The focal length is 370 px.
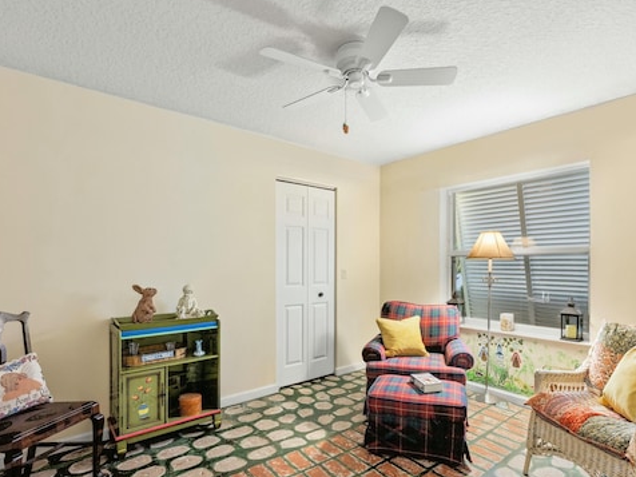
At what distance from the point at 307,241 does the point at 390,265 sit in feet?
3.80

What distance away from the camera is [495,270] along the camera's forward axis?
12.3ft

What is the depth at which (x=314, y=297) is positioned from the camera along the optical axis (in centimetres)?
409

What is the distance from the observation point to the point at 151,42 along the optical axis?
85.3 inches

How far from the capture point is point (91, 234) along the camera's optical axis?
279 centimetres

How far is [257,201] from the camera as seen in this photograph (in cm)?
362

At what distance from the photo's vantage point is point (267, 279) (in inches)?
144

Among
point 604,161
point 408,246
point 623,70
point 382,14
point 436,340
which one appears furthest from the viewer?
point 408,246

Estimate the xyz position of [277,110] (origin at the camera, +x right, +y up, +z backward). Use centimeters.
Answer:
(-32, 104, -308)

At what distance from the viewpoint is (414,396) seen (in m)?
2.40

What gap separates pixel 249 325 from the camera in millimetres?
3531

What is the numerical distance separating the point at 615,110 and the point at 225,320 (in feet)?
11.8

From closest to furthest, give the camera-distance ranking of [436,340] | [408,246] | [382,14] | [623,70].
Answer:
[382,14] → [623,70] → [436,340] → [408,246]

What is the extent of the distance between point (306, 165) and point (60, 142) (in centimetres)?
212

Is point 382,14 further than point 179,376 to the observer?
No

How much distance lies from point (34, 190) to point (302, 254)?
2.28 m

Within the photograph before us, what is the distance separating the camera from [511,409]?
311 centimetres

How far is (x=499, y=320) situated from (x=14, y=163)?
13.7 ft

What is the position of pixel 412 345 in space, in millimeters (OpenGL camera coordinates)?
(827, -935, -3194)

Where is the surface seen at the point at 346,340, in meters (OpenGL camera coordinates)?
(0.35, -1.19, -4.33)

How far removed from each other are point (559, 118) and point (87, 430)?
440cm

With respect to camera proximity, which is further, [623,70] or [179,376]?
[179,376]

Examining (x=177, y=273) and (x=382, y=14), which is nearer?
(x=382, y=14)
